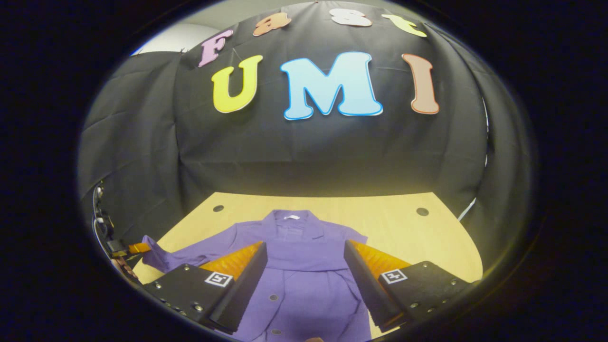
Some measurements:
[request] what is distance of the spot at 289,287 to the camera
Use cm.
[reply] That's 23.7 cm.
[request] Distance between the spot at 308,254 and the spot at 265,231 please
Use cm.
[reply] approx 17.6 cm
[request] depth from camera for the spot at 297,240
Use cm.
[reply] Roughly 41.3 cm.
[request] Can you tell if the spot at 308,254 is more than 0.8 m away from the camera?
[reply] no
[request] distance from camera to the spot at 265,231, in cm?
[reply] It's about 45.4 cm away.
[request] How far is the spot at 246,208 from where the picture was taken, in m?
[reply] The depth is 0.600 m.
